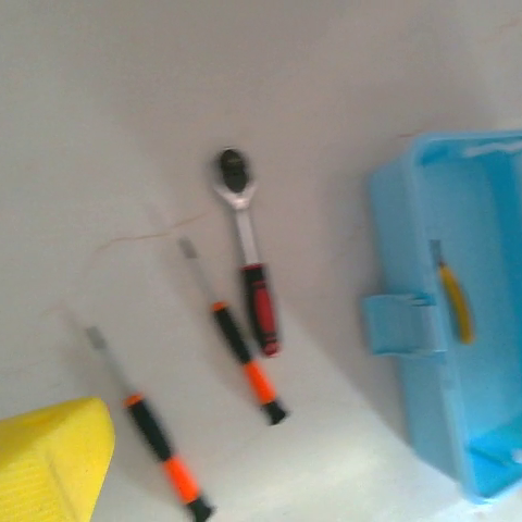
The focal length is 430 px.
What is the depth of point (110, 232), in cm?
27.2
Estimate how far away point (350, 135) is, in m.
0.35
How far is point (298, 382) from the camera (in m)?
0.32
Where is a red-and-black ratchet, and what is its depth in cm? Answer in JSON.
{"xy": [235, 185], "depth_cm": 29.5}
